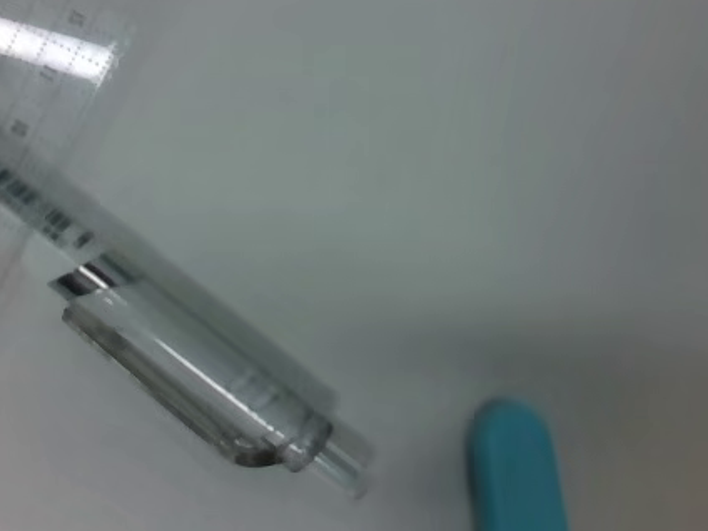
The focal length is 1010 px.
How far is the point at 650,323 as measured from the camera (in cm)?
19.4

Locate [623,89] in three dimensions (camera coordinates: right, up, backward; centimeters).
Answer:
(5.2, 3.4, -19.5)

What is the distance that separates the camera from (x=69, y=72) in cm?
17.5

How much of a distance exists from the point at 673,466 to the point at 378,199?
7.4cm

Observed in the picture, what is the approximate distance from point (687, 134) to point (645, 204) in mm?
16

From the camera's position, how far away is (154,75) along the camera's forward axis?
0.586ft

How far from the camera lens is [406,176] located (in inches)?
7.34

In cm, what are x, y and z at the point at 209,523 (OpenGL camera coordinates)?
(-2.5, -4.5, -17.7)

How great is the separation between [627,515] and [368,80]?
0.09 metres

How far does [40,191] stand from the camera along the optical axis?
172mm

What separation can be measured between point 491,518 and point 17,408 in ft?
0.27

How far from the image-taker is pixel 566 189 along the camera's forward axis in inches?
7.56

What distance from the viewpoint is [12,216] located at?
0.17 meters

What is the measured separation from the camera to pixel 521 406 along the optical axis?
7.32 inches
